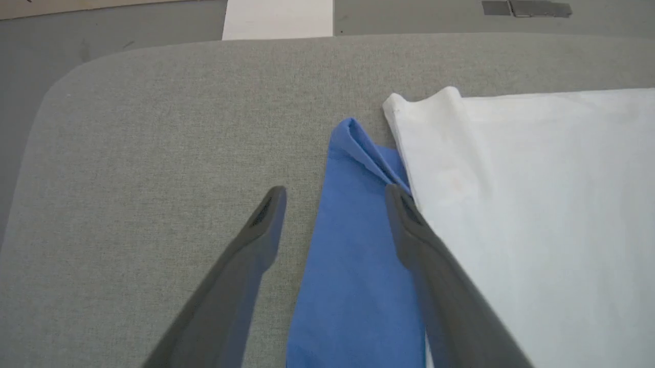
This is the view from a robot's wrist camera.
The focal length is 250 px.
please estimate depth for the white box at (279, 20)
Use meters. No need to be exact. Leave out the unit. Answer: 0.51
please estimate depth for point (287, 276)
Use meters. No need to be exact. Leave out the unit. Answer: 0.18
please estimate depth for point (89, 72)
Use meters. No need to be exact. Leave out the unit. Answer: 0.26
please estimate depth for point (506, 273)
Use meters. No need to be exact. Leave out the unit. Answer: 0.17
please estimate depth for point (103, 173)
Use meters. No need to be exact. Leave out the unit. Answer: 0.22
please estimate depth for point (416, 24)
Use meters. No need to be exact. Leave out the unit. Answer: 0.68
